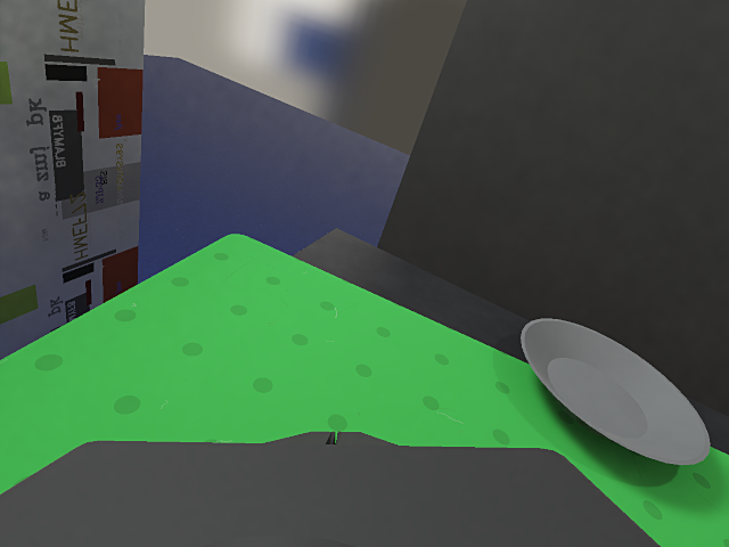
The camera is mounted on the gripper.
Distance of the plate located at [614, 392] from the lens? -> ~33.1 cm
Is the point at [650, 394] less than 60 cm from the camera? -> yes
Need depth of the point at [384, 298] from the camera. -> ~35.4 cm
